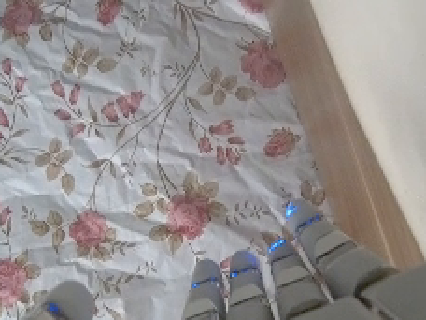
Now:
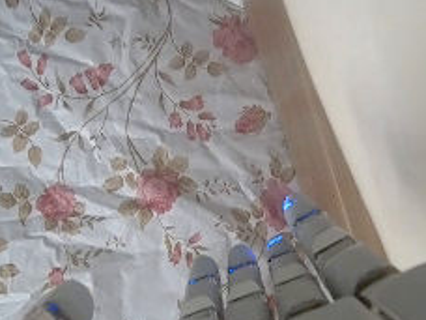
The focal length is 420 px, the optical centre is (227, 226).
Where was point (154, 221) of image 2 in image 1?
[184, 246]
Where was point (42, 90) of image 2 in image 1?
[74, 119]
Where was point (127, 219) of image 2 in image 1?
[158, 245]
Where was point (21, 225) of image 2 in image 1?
[54, 252]
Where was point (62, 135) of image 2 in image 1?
[94, 163]
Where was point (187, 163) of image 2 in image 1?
[217, 188]
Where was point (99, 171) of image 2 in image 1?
[131, 197]
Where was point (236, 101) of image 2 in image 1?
[265, 125]
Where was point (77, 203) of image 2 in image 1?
[109, 229]
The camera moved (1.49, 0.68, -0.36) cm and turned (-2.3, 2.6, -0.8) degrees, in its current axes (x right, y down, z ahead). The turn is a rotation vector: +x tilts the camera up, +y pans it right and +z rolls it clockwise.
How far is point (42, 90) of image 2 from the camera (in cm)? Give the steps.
Same point in image 1: (74, 119)
Lens distortion: small, but non-square pixels can throw off triangulation
Depth by eye ≈ 52.7 cm
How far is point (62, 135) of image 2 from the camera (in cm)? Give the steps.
Same point in image 1: (94, 163)
Lens distortion: small, but non-square pixels can throw off triangulation
Depth by eye ≈ 52.6 cm
